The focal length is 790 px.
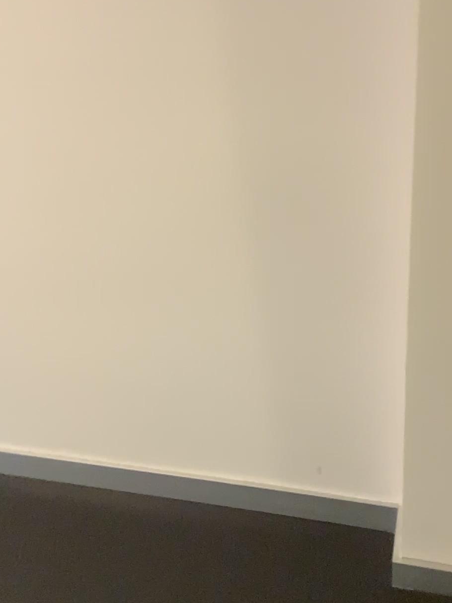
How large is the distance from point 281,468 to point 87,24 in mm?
893

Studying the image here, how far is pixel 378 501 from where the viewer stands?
1546mm

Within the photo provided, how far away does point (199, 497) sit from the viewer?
66.6 inches

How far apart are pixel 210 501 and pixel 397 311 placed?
668mm

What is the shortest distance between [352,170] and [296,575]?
827 millimetres

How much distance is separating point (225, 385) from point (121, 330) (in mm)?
220

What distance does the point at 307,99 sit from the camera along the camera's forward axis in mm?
1099

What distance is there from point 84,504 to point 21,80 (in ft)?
3.06

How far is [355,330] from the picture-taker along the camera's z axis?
4.31ft

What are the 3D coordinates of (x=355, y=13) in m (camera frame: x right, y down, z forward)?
(0.16, -0.36, 1.01)

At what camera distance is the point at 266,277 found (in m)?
1.31

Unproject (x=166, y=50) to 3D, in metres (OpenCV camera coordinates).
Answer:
(-0.08, -0.34, 1.12)

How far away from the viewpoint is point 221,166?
1205 mm

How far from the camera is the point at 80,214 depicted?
4.42ft

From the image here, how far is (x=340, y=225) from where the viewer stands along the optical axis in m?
1.20

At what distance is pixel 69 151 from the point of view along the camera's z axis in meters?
1.28

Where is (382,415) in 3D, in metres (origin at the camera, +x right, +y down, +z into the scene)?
(0.28, 0.21, 1.41)
